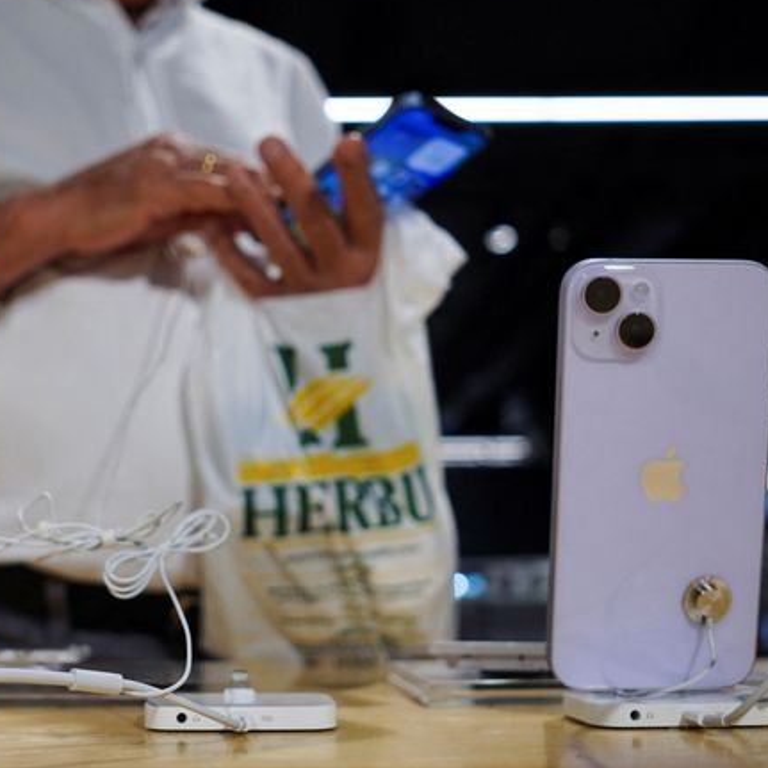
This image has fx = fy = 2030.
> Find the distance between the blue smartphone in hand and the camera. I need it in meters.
1.58
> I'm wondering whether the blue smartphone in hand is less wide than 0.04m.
no
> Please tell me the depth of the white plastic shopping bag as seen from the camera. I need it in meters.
1.62
